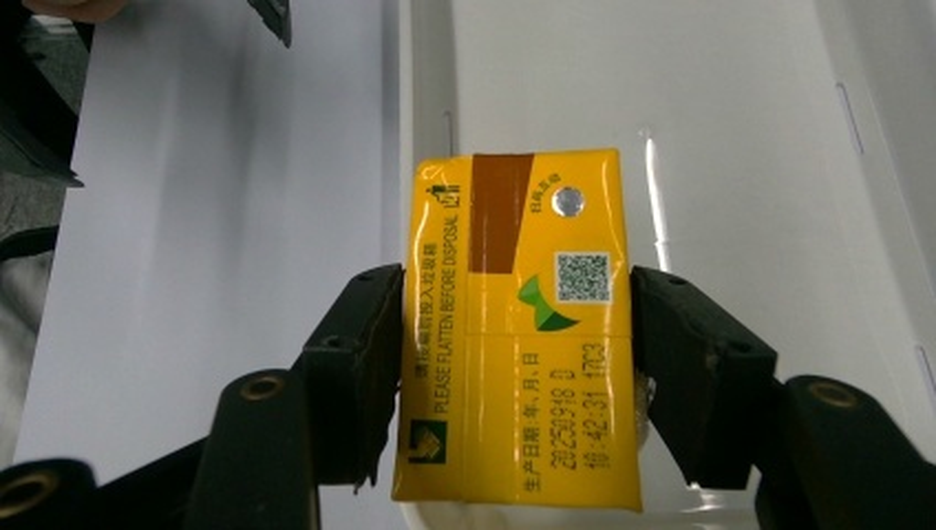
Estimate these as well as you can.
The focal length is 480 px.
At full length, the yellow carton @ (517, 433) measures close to 6.1 cm.
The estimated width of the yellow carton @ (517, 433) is 3.9 cm.
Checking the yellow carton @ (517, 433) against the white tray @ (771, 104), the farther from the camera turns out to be the white tray.
